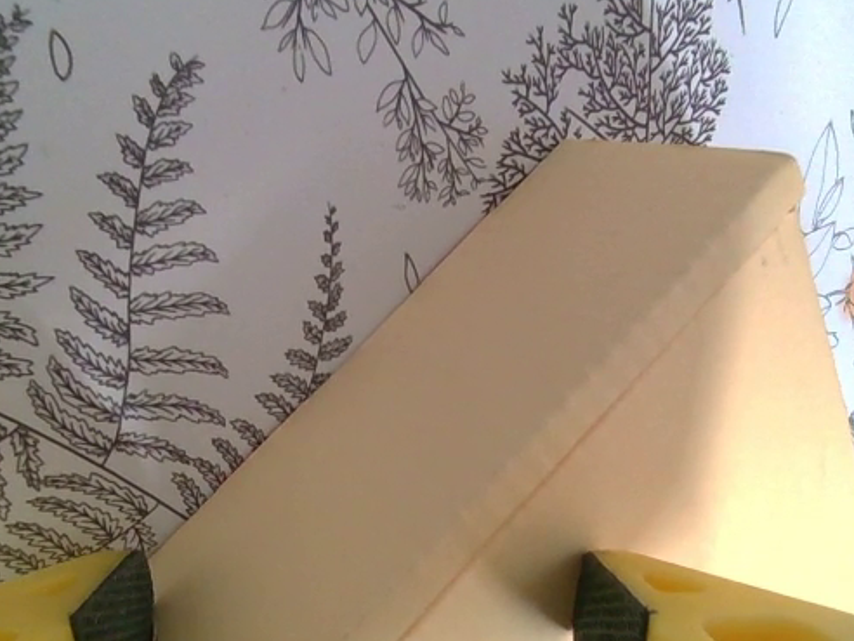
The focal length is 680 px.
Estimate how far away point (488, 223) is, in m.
0.112
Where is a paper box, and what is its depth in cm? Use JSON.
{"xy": [606, 376], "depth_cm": 7.9}
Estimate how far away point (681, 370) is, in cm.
8.6
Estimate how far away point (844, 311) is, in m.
0.184
